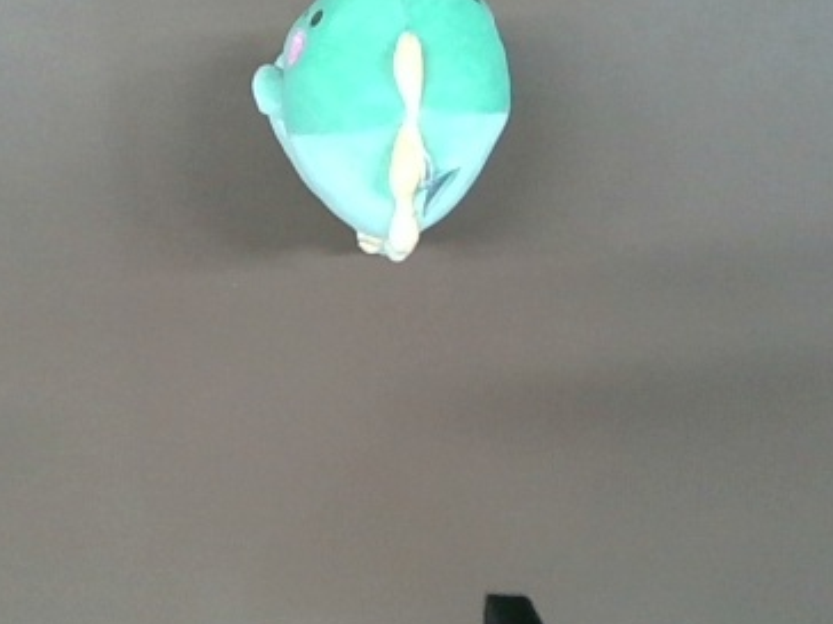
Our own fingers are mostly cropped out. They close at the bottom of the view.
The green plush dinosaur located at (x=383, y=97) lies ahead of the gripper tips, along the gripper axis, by 0.219 m.
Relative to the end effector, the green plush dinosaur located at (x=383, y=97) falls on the right.
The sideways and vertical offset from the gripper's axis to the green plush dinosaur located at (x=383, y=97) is 0.052 m right and 0.117 m up.
